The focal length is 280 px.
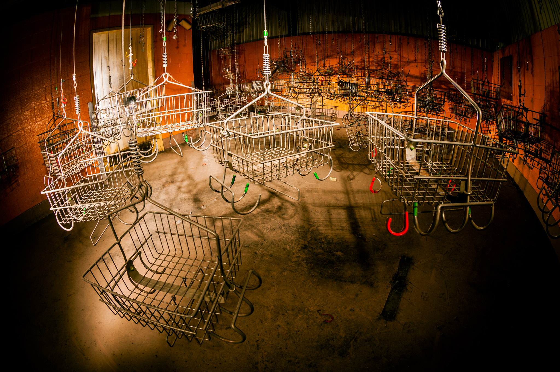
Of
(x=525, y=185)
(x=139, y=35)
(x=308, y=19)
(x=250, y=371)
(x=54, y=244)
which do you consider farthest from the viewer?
(x=308, y=19)

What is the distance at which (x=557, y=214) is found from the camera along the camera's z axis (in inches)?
121

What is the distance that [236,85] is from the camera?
8734mm

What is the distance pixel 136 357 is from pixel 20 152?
3198 mm

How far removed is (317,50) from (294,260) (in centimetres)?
805

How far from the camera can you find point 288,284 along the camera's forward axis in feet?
8.34

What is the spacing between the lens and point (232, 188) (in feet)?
14.4

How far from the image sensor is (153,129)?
376cm

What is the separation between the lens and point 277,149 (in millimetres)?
3332

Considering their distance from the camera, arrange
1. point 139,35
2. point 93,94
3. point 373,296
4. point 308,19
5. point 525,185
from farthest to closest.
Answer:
point 308,19
point 139,35
point 93,94
point 525,185
point 373,296

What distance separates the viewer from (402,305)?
7.53 feet

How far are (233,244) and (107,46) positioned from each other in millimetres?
4642

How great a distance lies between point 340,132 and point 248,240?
5.13 m

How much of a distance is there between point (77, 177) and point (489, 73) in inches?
311

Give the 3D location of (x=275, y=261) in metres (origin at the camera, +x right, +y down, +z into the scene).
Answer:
(-0.04, 0.76, 2.81)

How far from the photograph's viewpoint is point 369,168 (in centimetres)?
501

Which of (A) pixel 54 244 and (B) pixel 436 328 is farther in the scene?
(A) pixel 54 244

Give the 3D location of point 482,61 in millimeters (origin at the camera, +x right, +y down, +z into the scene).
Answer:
(4320, -2655, 6035)

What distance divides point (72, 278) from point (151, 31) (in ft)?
17.4

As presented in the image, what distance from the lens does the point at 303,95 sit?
916cm

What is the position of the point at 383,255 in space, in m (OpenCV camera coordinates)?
(1.04, 0.70, 2.84)

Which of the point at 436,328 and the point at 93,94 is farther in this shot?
the point at 93,94

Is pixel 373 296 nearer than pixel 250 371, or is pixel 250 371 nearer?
pixel 250 371
